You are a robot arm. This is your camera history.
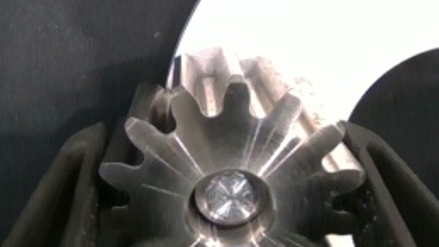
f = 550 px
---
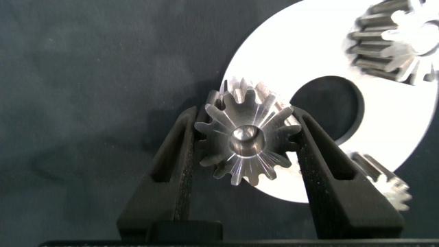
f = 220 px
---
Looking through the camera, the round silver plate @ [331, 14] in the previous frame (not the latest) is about 12.6 centimetres away.
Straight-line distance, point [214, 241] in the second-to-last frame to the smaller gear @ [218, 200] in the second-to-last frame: 0.8 centimetres.
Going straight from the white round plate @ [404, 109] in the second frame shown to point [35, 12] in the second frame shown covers 23.3 centimetres.
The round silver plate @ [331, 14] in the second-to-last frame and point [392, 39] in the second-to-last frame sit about 1.6 centimetres from each other.
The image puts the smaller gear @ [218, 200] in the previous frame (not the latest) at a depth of 10.4 centimetres.
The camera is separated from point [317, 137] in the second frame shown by 9.6 centimetres.
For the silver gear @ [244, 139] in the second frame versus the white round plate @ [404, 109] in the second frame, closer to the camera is the silver gear.
